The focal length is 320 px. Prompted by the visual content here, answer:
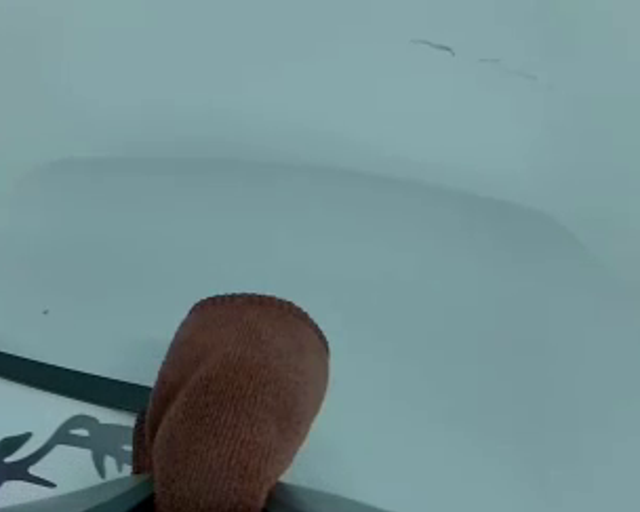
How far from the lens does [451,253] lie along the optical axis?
15.35 inches

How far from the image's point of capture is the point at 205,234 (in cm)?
30.4

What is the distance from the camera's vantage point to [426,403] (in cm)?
20.0

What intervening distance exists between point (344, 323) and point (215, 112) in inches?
20.12

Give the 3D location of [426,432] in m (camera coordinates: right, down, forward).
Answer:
(0.070, 0.102, 0.181)

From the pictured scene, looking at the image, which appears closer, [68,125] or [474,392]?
[474,392]

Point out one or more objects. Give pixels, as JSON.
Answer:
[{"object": "rust-brown knitted cloth", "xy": [230, 403]}]

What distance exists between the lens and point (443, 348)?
24.8 centimetres

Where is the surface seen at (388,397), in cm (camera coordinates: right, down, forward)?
(4.7, 8.6, 19.5)

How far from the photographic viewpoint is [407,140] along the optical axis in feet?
2.014

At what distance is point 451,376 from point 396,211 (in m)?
0.272

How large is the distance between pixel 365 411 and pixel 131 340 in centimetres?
15.3

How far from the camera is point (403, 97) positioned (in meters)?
0.580

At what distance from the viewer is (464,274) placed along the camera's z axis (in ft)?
1.165

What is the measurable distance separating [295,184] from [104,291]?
32.7 cm

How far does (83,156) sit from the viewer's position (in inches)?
23.17

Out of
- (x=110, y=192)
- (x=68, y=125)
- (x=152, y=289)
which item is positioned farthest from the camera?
(x=68, y=125)

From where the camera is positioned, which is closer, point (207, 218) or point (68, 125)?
point (207, 218)
